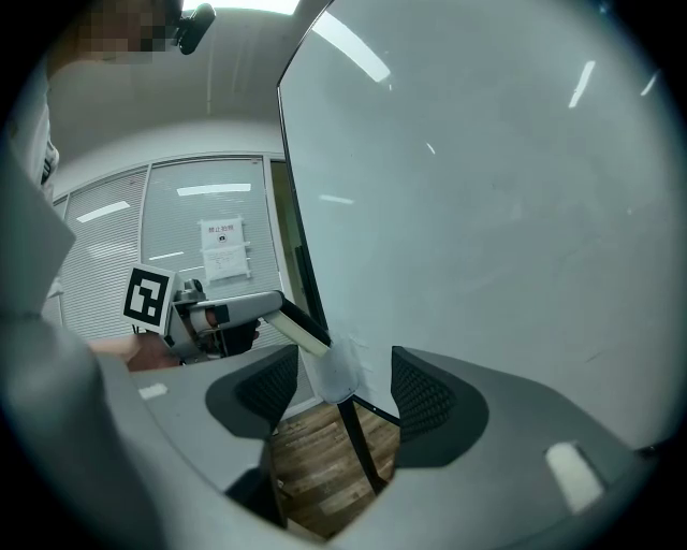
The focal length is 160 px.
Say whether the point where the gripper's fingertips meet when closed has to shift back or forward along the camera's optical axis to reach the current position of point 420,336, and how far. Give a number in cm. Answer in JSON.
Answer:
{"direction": "forward", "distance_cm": 4.5}

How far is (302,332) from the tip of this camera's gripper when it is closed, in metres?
0.104

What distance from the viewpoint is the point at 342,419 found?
30.7cm

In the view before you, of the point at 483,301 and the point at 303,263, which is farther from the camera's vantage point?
the point at 303,263

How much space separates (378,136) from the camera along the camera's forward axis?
14.1 cm

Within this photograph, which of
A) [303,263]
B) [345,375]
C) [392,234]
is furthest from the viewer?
[303,263]

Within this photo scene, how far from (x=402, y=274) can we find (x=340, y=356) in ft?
0.498

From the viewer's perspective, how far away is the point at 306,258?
0.308 metres

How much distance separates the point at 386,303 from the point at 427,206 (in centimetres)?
10.9

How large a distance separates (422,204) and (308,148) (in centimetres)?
23.7

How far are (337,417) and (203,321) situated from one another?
1.417 m

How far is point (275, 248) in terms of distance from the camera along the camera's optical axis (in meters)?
1.265

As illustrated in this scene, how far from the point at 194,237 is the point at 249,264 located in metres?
0.475

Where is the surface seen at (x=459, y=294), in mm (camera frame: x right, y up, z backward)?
(95, -19, -116)

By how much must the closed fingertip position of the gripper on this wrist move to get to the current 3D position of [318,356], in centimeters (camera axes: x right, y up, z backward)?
(-2.8, -6.3, -10.0)

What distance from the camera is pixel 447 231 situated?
11.6 centimetres

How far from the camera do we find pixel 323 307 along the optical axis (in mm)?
296

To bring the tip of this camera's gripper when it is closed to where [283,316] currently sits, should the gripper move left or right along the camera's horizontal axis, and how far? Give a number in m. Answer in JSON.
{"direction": "left", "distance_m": 0.067}

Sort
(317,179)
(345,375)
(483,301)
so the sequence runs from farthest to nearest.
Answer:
1. (317,179)
2. (345,375)
3. (483,301)

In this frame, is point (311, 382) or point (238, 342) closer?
point (238, 342)

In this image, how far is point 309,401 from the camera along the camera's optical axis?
1.184m

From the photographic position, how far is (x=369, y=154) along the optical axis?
0.155 m

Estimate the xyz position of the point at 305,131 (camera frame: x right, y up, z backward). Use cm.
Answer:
(-7.2, 26.1, -24.3)

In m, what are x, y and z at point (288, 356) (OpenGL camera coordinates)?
(-0.030, -0.046, -0.080)

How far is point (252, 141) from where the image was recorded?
4.027 ft

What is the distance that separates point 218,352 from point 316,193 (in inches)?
11.01

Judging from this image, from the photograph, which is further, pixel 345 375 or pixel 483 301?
pixel 345 375
